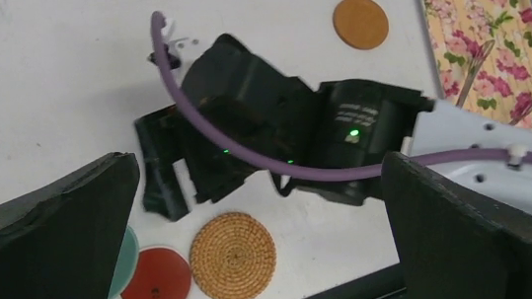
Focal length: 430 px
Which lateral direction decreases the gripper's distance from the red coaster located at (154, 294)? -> Left
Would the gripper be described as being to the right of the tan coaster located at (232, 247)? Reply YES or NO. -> YES
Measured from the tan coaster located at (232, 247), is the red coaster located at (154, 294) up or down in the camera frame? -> Down
